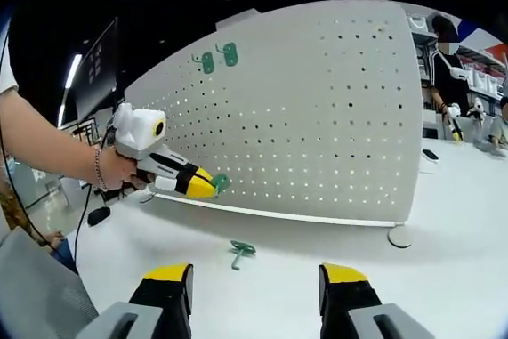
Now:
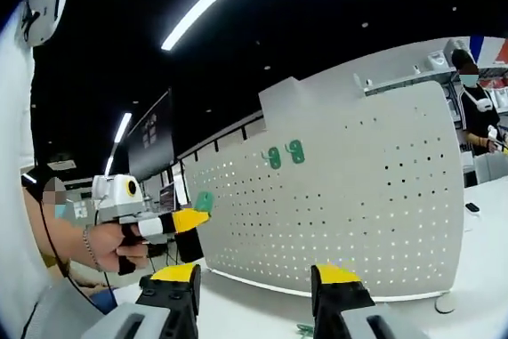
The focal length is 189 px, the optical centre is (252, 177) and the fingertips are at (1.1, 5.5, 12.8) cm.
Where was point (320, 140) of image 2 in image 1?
[258, 43]
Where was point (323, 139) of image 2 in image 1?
[260, 41]
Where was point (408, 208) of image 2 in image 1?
[359, 133]
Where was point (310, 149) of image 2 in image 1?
[245, 53]
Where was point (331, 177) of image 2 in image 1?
[267, 81]
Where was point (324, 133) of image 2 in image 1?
[261, 36]
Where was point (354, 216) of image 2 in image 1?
[301, 137]
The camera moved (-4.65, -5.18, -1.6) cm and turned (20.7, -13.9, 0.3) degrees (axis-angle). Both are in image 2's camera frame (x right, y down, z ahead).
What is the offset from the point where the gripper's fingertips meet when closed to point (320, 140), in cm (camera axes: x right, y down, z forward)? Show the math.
Match in image 1: (258, 43)
Lens distortion: too large to triangulate
Depth ≈ 31.2 cm
Right of the camera ≈ 11.9 cm
Down from the camera ≈ -6.6 cm
From the fingertips = (right, down, depth) − fingertips = (11.9, -6.6, 31.2) − (1.1, 5.5, 12.8) = (10.8, -12.1, 18.4) cm
Between the fingers? no
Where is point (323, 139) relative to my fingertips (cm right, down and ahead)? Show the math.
Match in image 1: (260, 41)
Lens distortion: too large to triangulate
Depth ≈ 30.9 cm
Right of the camera ≈ 12.4 cm
Down from the camera ≈ -6.8 cm
From the fingertips = (right, down, depth) − fingertips = (12.4, -6.8, 30.9) − (1.1, 5.5, 12.8) = (11.3, -12.3, 18.1) cm
Between the fingers? no
